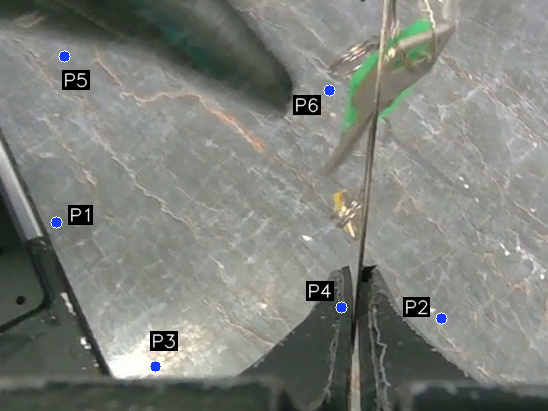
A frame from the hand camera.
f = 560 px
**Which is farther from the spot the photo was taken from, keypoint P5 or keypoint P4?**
keypoint P5

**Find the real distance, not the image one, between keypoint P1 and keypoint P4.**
roughly 0.360 m

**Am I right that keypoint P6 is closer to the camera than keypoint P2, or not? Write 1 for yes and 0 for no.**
0

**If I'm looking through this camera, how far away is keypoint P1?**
roughly 0.428 m

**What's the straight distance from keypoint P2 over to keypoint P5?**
roughly 0.362 m

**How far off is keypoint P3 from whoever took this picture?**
roughly 0.386 m

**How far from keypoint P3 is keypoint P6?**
roughly 0.249 m

